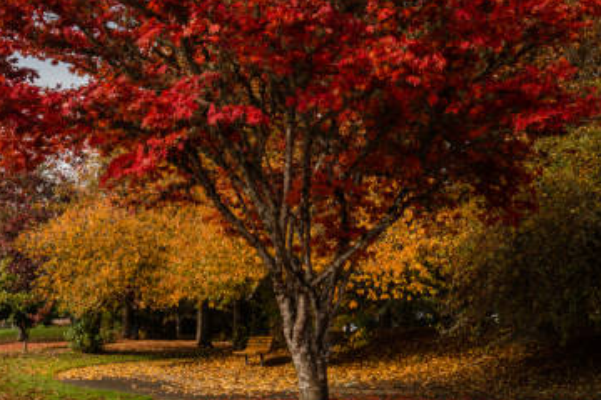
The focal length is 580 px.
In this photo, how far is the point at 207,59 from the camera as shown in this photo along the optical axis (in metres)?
8.54

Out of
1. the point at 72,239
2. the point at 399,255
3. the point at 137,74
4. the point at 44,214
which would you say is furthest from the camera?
the point at 44,214

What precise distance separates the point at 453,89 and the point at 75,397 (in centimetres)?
1075

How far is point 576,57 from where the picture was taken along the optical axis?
17.2m

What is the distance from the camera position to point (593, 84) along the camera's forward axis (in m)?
14.0

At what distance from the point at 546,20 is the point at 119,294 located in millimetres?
18239

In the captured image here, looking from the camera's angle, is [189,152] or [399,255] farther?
[399,255]

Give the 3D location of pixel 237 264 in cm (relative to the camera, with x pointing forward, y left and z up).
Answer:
(1615, 173, -174)

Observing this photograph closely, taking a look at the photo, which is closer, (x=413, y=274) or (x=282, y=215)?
(x=282, y=215)

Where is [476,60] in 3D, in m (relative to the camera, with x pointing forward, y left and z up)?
(7.40, -2.27, 1.81)

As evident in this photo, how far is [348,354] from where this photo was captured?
1936cm

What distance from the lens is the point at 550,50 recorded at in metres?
16.2

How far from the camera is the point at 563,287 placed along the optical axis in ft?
39.6

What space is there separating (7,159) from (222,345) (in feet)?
63.6

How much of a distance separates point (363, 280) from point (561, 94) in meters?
9.10

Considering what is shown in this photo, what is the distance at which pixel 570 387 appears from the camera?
41.3 feet

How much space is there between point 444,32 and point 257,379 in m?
11.2

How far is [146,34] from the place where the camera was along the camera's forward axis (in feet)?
22.1

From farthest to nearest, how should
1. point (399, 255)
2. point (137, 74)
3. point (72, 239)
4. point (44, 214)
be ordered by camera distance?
point (44, 214) > point (72, 239) > point (399, 255) > point (137, 74)

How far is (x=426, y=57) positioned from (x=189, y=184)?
17.2 feet

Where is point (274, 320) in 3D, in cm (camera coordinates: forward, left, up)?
(2032, 90, -410)

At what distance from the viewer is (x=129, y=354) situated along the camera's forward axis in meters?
22.8
